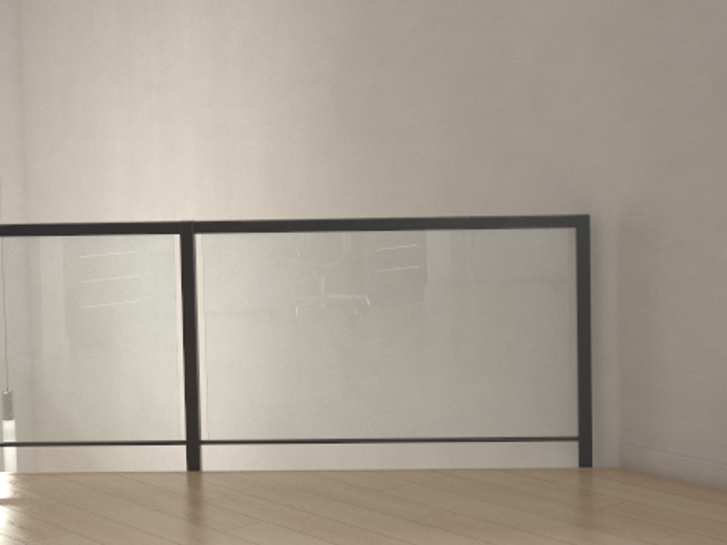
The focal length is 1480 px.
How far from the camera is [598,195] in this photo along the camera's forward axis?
580 cm

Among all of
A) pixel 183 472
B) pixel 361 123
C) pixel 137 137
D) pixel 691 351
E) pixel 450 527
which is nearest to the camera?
pixel 450 527

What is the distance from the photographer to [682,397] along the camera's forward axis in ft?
18.3

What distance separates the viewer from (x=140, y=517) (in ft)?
17.4

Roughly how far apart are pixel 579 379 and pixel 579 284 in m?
0.38

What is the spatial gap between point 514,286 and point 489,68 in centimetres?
99

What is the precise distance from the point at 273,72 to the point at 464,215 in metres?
1.46

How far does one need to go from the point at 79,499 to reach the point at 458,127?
2.22m

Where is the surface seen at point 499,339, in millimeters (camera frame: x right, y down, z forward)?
(539, 265, 5836)

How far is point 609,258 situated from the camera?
5.79m

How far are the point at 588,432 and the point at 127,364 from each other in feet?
6.08

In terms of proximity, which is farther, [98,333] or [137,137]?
[137,137]

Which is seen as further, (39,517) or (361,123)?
(361,123)

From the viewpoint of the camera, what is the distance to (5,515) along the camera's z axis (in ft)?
17.6

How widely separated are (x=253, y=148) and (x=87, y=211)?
167 centimetres

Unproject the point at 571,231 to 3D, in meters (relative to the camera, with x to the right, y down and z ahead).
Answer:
(0.84, -0.16, 5.92)

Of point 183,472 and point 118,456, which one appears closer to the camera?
point 183,472

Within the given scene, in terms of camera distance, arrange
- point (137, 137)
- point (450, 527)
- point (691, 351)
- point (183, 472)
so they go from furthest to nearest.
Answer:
point (137, 137)
point (183, 472)
point (691, 351)
point (450, 527)

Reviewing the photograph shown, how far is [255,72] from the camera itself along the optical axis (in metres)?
7.38

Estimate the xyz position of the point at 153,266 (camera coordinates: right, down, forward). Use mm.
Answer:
(-832, -25, 5886)

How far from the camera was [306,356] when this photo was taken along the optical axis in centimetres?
589

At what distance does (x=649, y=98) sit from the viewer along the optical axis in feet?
18.3

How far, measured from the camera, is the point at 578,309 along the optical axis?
5.78 meters
